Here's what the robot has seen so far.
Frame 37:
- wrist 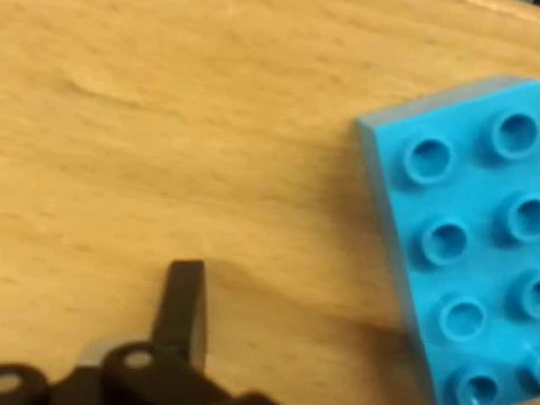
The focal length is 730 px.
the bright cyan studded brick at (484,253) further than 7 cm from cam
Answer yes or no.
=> yes
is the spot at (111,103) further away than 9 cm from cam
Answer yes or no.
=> yes
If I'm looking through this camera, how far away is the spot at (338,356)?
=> Estimated at 17.9 cm.
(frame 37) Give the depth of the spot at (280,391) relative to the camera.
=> It's 18.0 cm away.
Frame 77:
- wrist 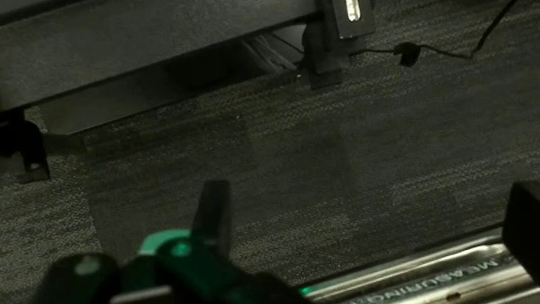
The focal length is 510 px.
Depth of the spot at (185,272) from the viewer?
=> Roughly 10.5 cm.
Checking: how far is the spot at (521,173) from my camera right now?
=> It's 115.1 cm away.
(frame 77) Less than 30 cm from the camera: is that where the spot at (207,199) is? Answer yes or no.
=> yes
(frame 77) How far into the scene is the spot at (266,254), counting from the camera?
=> About 114.6 cm from the camera.
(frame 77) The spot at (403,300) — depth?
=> Somewhere near 19.0 cm.
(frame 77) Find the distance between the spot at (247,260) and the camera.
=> 114.6 cm.
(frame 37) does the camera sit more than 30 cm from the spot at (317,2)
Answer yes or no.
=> no
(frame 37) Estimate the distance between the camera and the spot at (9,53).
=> Looks like 15.9 cm.
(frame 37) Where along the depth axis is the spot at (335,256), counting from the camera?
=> It's 17.2 cm away.
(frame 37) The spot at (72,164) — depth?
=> Looks like 16.5 cm.
